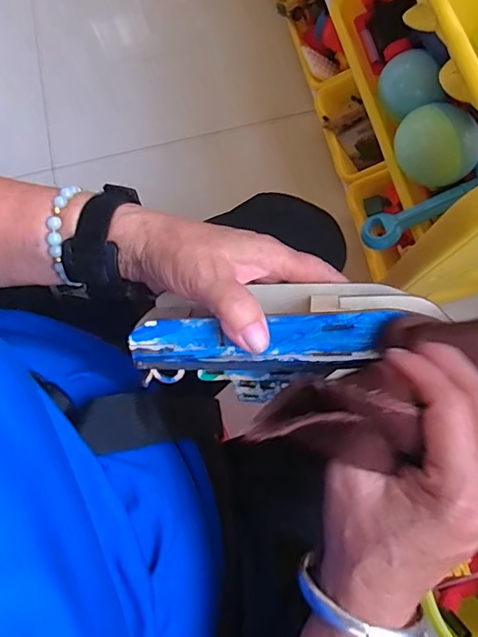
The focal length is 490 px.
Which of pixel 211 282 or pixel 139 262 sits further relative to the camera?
pixel 139 262

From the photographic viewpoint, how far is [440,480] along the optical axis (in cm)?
21.4

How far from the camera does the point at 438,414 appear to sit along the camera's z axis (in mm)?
219

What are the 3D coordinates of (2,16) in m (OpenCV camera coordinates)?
(-0.662, -0.843, 1.243)

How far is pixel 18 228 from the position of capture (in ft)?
0.983

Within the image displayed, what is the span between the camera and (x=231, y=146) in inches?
38.26

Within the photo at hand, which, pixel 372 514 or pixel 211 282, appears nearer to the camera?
pixel 372 514

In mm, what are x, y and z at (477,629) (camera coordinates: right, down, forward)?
(310, 384, 716)

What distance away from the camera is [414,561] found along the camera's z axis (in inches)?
8.61

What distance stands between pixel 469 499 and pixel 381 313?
90 mm

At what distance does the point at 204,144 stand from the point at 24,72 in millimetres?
676

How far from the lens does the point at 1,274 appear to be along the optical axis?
0.327 meters

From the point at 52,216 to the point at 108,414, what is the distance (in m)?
0.124

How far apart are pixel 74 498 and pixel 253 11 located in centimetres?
116.0

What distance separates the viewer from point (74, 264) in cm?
30.5

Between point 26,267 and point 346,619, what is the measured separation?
25.5 centimetres

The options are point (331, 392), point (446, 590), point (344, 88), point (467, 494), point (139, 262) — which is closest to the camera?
point (467, 494)

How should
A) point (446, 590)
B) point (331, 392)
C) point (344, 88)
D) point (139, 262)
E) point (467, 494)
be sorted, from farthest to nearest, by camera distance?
point (344, 88)
point (446, 590)
point (139, 262)
point (331, 392)
point (467, 494)

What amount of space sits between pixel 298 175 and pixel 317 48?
0.843 ft

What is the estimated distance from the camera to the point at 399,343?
250 millimetres

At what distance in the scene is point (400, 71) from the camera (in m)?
0.557

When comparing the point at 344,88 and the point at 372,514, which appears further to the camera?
the point at 344,88

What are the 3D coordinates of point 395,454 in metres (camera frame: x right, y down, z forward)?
(0.071, 0.057, 0.234)
